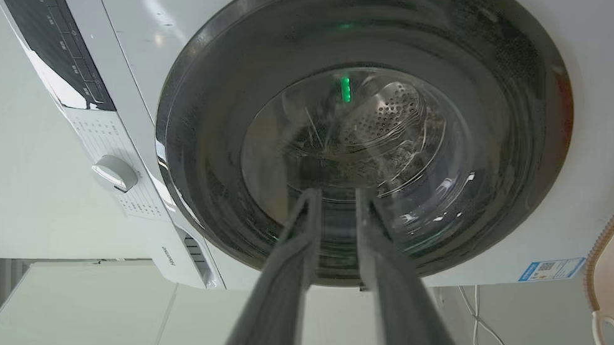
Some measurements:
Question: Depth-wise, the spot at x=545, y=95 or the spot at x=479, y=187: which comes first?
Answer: That's the spot at x=545, y=95.

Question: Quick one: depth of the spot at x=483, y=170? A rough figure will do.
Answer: That's 396 mm.

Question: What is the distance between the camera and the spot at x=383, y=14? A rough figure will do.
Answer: 274 mm or so.

